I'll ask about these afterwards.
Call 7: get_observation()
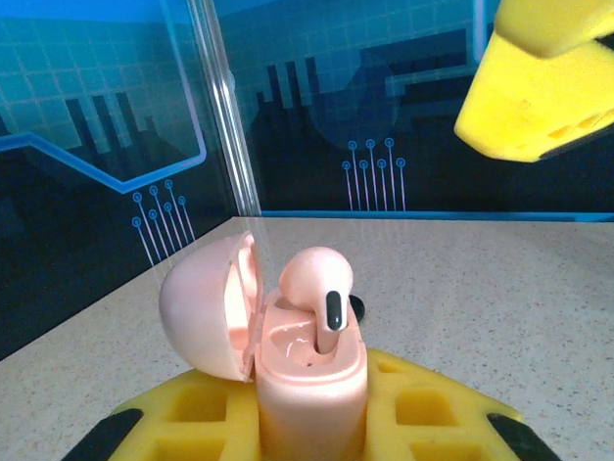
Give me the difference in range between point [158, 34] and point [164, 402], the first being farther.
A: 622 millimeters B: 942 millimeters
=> A: 622 millimeters
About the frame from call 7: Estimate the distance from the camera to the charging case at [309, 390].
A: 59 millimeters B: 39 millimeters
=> A: 59 millimeters
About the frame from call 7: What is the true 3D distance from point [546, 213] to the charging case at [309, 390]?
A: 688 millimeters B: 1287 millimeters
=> A: 688 millimeters
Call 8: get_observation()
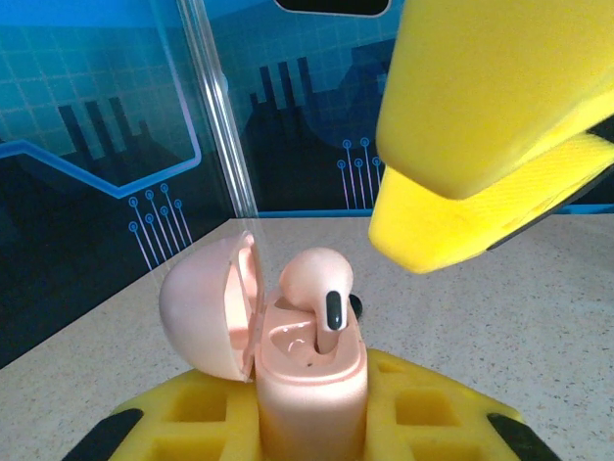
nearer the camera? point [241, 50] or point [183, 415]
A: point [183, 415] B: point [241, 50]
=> A: point [183, 415]
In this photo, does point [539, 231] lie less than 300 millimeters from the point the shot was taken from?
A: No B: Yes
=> A: No
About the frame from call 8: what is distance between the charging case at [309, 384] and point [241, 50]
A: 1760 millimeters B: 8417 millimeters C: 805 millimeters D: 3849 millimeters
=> C: 805 millimeters
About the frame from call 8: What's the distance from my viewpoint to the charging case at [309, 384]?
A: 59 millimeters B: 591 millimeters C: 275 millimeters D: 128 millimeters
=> A: 59 millimeters
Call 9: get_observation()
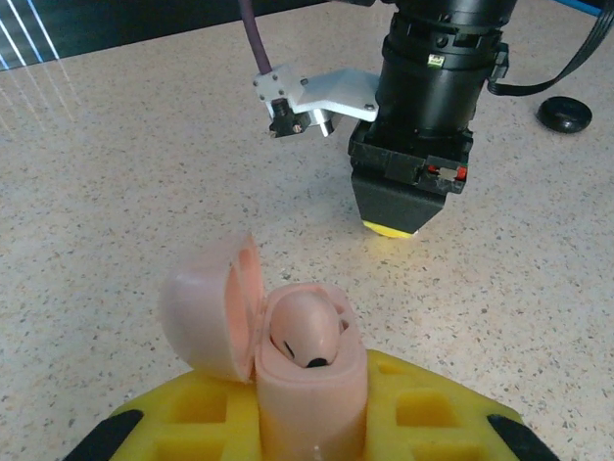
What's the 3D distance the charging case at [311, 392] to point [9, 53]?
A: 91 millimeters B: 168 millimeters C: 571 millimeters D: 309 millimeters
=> C: 571 millimeters
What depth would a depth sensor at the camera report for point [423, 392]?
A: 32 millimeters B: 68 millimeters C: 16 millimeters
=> B: 68 millimeters
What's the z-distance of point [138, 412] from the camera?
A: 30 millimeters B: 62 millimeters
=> B: 62 millimeters
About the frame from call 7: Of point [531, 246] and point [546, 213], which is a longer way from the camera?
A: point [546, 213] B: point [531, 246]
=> A: point [546, 213]
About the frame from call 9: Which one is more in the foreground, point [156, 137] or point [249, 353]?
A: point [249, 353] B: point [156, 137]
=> A: point [249, 353]
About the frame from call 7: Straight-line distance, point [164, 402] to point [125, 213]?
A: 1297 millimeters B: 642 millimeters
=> B: 642 millimeters
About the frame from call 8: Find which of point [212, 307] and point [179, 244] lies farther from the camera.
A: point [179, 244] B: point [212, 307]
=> A: point [179, 244]
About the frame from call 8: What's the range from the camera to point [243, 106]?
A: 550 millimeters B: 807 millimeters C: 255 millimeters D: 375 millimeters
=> B: 807 millimeters
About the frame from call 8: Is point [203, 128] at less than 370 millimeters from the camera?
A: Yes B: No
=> B: No
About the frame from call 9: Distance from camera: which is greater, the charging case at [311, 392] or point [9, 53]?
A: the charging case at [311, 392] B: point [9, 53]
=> B: point [9, 53]
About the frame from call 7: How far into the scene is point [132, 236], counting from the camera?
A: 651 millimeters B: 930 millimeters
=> A: 651 millimeters
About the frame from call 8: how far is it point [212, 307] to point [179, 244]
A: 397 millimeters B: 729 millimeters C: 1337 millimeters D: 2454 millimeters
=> B: 729 millimeters
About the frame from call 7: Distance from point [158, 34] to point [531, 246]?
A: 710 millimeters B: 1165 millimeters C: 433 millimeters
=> A: 710 millimeters
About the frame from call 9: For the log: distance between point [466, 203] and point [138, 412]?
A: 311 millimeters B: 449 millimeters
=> A: 311 millimeters
